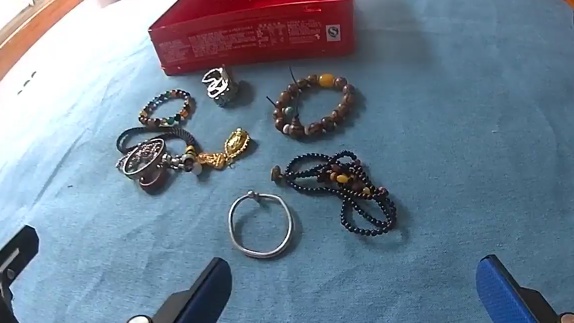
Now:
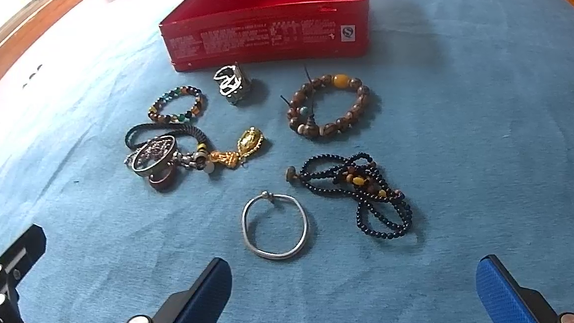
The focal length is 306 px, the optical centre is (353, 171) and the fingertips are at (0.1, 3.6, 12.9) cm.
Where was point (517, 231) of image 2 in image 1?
[506, 226]
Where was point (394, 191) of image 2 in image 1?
[378, 188]
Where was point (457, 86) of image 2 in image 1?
[446, 83]
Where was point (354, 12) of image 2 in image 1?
[339, 11]
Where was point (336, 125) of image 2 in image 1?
[321, 124]
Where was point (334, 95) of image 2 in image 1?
[320, 94]
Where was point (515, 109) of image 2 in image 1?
[505, 104]
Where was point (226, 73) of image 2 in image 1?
[214, 75]
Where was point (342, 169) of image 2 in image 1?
[326, 167]
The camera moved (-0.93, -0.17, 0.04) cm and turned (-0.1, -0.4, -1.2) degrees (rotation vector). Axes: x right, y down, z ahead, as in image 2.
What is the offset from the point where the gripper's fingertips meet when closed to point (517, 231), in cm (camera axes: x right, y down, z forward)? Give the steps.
In image 1: (506, 226)
Lens distortion: too large to triangulate
Depth: about 20.0 cm
Right of the camera: about 12.2 cm
Down from the camera: about 4.4 cm
Offset = (right, down, depth) - fingertips = (12.2, 4.4, 20.0) - (0.1, 3.6, 12.9) = (12.1, 0.8, 7.1) cm
Between the fingers? no
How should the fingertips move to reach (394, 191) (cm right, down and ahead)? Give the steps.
In image 1: (378, 188)
Lens distortion: small
Without the rotation = (378, 188) rotated by (0.1, 0.4, 1.2) degrees = (380, 188)
Disparity in x = 380 - 394 = -14 px
Pixels from centre = 380 - 353 = 27 px
Depth = (focal length * move right - pixels from centre * move ahead) / disparity = (306 * (-0.93) - 27 * 0.04) / (-14) = (-284.58 - 1.08) / (-14) = -285.66 / (-14) = 20.4 cm
Right of the camera = (x - centre x) * depth / focal length = (394 - 353) * 20.4 / 306 = 2.7 cm
Down from the camera = (y - centre y) * depth / focal length = (191 - 171) * 20.4 / 306 = 1.3 cm
Offset = (right, down, depth) - fingertips = (2.7, 1.3, 20.4) - (0.1, 3.6, 12.9) = (2.6, -2.3, 7.5) cm
Between the fingers? no
